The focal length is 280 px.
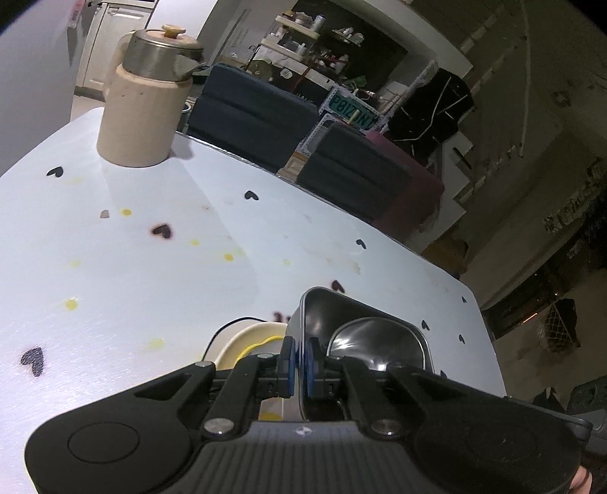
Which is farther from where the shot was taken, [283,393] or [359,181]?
[359,181]

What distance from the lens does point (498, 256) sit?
252.0 centimetres

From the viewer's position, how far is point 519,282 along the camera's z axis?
2218 mm

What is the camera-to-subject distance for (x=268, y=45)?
1.44m

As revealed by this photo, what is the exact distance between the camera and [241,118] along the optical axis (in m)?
0.78

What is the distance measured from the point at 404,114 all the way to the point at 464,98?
0.49 m

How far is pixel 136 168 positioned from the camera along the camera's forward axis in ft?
1.20

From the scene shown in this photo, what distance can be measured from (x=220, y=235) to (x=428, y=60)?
2010 mm

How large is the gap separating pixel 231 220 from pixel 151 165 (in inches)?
6.52

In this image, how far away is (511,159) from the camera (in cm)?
183.1

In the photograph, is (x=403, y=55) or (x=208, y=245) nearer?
(x=208, y=245)

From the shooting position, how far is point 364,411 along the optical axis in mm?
65

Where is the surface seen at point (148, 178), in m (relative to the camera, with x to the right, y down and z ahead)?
(-0.235, -0.151, 0.373)

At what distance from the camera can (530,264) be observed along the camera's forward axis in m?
2.14

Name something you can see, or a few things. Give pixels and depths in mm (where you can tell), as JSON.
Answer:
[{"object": "cream bowl", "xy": [247, 348]}, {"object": "white table", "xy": [152, 247], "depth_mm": 313}, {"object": "steel container", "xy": [364, 334], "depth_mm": 197}]

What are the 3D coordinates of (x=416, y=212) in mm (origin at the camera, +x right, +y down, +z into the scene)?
(957, -539, 2198)

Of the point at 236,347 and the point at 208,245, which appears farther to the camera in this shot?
the point at 208,245

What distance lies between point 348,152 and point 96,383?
0.91m
